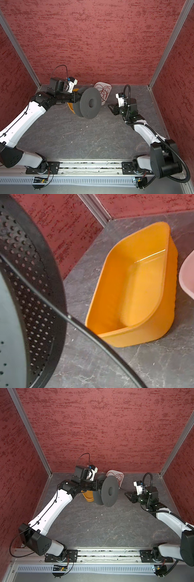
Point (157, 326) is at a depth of 0.326 metres.
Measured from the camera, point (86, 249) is 0.886 metres away.
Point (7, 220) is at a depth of 0.167 metres.
